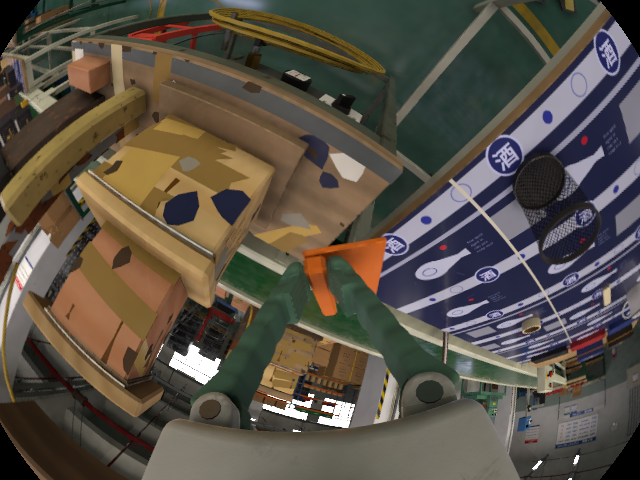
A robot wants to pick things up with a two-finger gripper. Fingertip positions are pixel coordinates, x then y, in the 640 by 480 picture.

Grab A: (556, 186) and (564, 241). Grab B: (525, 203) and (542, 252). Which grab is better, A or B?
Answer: A

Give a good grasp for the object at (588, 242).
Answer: [[531, 239], [589, 193]]

